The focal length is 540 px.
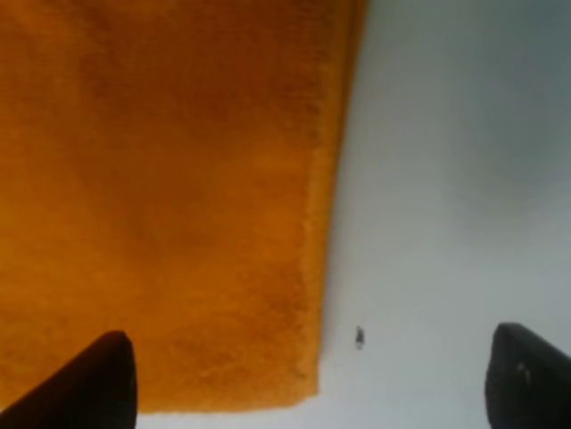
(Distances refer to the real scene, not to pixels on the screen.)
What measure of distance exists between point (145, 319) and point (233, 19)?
80 millimetres

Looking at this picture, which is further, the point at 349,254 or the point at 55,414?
the point at 349,254

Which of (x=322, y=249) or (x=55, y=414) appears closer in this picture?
(x=55, y=414)

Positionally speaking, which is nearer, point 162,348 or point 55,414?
point 55,414

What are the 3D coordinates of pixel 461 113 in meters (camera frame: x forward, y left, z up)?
(0.137, -0.043, 0.026)

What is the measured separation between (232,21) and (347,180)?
48mm

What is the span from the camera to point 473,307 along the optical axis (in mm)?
152

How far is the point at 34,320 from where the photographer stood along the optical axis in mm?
145

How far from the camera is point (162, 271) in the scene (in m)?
0.141

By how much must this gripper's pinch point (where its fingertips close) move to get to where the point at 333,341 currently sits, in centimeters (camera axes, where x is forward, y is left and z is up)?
(3.1, -0.9, -0.5)

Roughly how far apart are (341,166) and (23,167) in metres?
0.079

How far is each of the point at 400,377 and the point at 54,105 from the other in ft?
0.386

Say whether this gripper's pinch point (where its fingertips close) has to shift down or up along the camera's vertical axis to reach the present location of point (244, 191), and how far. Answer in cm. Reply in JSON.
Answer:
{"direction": "up", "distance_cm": 3.7}

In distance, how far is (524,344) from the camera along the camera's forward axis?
107 millimetres

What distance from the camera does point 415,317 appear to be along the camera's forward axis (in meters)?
0.153

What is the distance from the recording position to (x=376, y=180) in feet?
0.465

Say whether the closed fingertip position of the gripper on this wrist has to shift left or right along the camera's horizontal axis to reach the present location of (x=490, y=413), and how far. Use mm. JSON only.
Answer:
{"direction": "right", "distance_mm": 41}

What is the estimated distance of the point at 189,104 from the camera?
129 mm

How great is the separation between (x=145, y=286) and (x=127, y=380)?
0.032 metres

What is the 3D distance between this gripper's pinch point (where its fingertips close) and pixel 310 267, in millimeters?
25

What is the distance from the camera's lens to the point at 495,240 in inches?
5.78

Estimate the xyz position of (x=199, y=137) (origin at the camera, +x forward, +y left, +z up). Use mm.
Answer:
(131, 22, 20)

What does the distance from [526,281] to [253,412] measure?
0.283ft

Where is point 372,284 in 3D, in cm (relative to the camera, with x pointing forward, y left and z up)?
(15.0, -2.3, -1.8)

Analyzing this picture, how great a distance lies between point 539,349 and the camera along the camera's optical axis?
0.105 m
